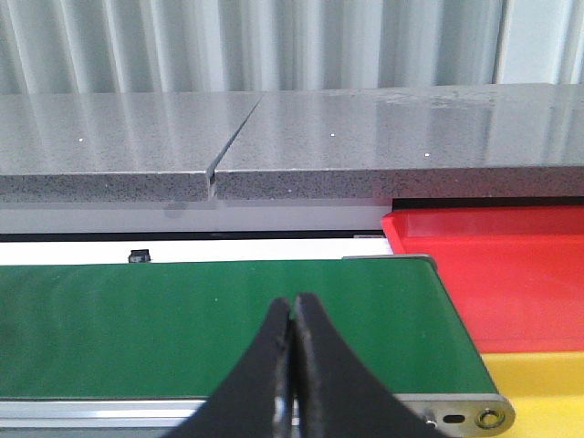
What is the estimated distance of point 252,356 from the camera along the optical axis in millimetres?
84

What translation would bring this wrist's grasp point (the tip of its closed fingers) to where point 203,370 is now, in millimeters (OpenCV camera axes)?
(-55, 63, 148)

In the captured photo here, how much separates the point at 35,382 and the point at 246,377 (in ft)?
0.793

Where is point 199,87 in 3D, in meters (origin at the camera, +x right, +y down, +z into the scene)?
(-0.217, -0.277, 1.016)

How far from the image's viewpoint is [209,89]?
101.0cm

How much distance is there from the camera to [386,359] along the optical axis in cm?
26.7

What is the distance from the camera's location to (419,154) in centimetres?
54.7

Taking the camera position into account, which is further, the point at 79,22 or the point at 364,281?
the point at 79,22

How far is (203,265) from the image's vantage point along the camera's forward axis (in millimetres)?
368

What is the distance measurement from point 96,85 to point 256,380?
3.617 ft

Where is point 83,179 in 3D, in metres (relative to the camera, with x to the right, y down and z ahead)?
(-0.250, -0.035, 0.532)

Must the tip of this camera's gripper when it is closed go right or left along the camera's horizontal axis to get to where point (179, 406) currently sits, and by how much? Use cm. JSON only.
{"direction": "left", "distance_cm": 6.4}

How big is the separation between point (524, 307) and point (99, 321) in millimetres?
359

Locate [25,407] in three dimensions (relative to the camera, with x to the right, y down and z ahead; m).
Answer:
(-0.149, 0.110, 0.249)

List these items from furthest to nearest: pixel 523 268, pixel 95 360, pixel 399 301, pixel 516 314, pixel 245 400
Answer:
pixel 523 268 > pixel 516 314 > pixel 399 301 > pixel 95 360 > pixel 245 400

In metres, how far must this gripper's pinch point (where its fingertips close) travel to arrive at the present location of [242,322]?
0.194

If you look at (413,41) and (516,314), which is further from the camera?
(413,41)

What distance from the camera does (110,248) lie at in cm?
53.8

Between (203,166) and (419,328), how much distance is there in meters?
0.334

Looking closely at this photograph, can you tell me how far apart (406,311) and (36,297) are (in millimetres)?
271

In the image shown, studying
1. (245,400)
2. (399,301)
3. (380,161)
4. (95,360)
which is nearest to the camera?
(245,400)

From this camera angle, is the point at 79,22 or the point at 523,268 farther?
the point at 79,22

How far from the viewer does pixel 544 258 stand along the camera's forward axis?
48.8 cm

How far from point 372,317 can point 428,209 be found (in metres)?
0.260

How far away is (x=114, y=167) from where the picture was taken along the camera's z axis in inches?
21.40

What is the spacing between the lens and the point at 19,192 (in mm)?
545

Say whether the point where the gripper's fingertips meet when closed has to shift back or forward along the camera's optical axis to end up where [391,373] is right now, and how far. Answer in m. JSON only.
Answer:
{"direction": "forward", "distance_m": 0.139}
